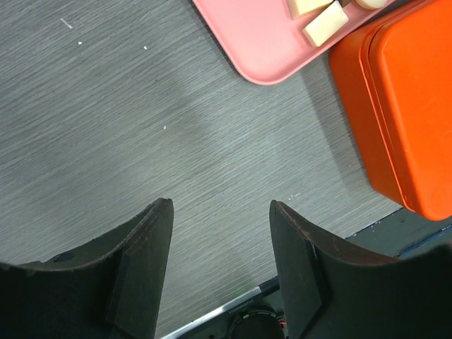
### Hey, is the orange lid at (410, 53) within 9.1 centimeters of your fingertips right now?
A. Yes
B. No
B

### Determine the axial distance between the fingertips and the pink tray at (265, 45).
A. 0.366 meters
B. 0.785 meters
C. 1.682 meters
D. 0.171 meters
D

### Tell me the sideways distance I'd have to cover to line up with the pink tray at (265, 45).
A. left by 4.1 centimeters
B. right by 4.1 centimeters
B

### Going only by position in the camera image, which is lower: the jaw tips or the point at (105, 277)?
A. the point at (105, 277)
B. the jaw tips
A

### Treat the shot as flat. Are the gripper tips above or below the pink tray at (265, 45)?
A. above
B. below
B

